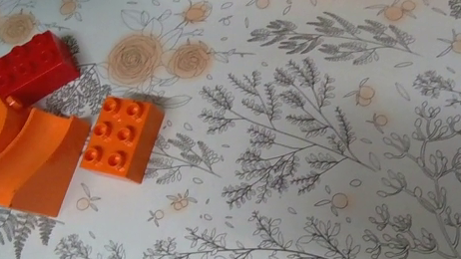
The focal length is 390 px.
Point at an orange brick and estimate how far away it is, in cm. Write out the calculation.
Position in the image: (128, 126)
Edge pixels: (110, 175), (134, 101)
Apparent span = sqrt((134 - 110)**2 + (175 - 101)**2) = 78 px
True span ~ 4.6 cm
Distance from the camera = focal length * true span / apparent span = 390 * 4.6 / 78 = 23.0 cm
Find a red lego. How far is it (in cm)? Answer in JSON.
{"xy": [37, 68], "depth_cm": 25.6}
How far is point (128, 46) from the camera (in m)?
0.276
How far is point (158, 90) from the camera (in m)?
0.262
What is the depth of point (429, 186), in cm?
21.9
